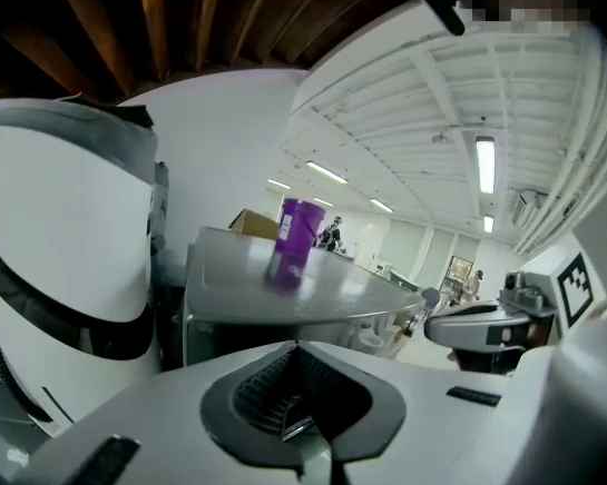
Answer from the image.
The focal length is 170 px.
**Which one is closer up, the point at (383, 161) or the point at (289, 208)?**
The point at (289, 208) is nearer the lens.

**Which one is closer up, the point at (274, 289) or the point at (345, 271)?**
The point at (274, 289) is nearer the lens.

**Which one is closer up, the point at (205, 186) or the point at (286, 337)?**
The point at (286, 337) is nearer the lens.

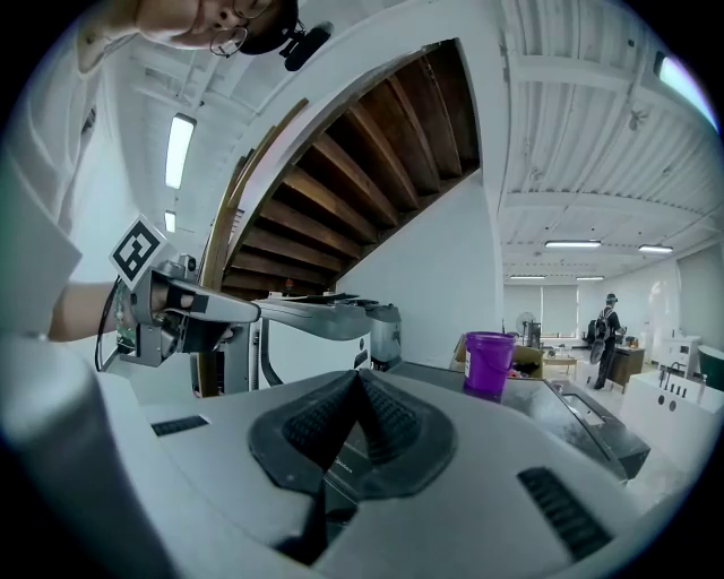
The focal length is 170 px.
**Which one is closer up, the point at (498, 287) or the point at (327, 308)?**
The point at (327, 308) is nearer the lens.

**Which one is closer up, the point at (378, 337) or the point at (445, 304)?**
The point at (378, 337) is nearer the lens.

